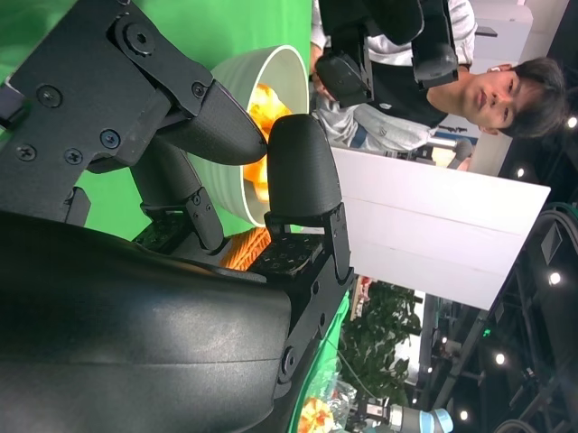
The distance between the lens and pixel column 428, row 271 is 2.59m.
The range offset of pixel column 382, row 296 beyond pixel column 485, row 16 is 1.07m.
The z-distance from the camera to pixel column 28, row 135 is 0.06m.
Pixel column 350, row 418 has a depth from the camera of 1.15m.
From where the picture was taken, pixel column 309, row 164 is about 0.11m away.
